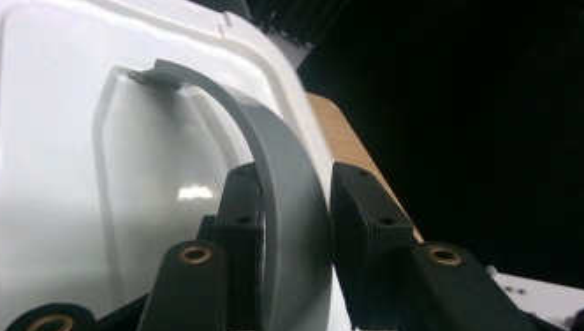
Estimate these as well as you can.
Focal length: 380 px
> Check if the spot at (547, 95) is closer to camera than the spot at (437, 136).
yep
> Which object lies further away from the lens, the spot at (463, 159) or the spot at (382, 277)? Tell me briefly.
The spot at (463, 159) is the farther one.
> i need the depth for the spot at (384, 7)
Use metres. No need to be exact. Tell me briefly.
Somewhere near 1.4 m.
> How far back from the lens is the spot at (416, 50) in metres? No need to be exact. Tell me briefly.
Its depth is about 1.3 m.
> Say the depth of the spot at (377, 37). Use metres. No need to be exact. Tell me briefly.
1.4 m or so.
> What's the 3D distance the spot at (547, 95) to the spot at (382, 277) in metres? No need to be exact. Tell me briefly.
About 1.2 m, straight-line.
